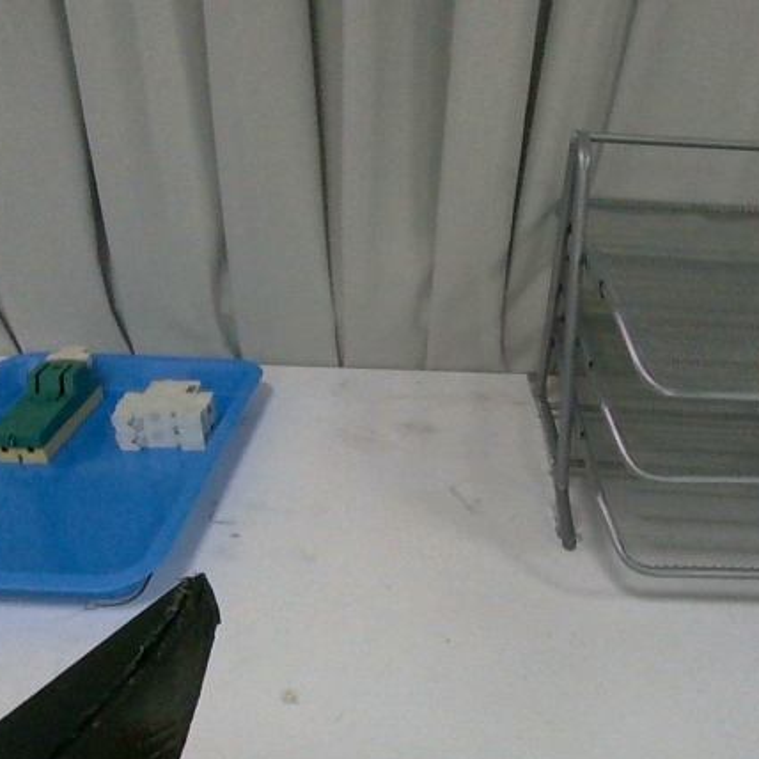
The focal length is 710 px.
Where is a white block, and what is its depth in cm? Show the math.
Pixel: (164, 417)
Opposite edges: (112, 415), (217, 415)
Size in pixels = 217 - 112 = 105 px
Physical size ~ 8.5 cm
Distance = focal length * physical size / size in pixels = 710 * 8.5 / 105 = 57.5 cm
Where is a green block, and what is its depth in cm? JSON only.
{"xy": [46, 414], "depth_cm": 59.8}
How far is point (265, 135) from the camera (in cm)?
60.7
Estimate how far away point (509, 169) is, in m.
0.619
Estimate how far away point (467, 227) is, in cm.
64.7
